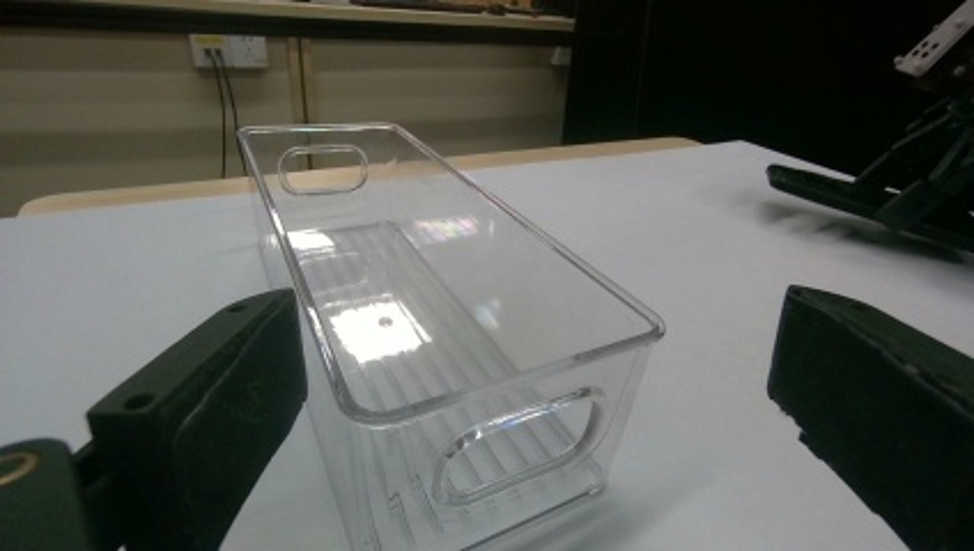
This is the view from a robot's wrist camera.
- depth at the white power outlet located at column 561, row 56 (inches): 73.4
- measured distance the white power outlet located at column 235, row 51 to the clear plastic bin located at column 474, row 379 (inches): 54.5
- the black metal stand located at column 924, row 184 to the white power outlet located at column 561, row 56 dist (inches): 65.8
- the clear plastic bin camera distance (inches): 9.2
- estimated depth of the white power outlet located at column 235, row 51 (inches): 50.6
